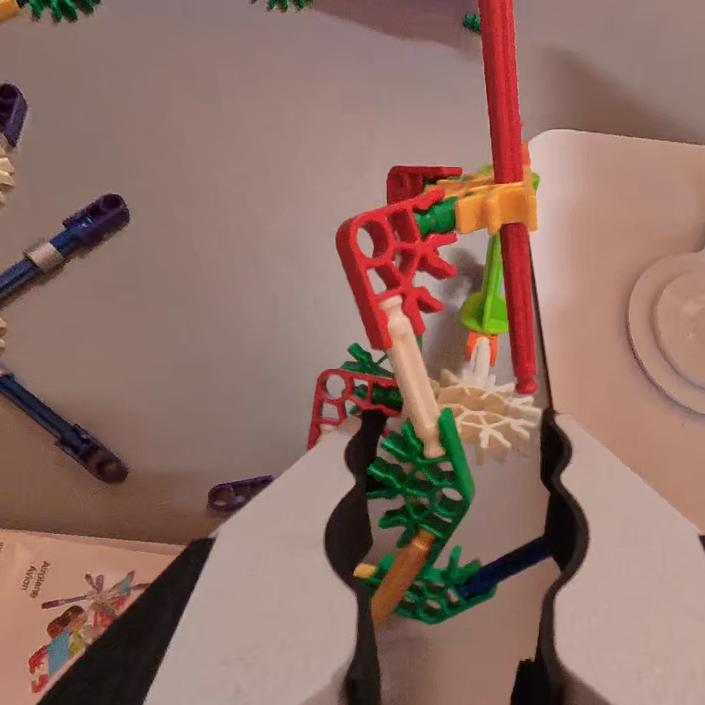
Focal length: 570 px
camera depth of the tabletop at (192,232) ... 10.6 inches
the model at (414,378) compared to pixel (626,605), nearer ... pixel (626,605)
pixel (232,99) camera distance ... 11.7 inches
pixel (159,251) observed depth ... 10.4 inches
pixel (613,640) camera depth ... 2.5 inches
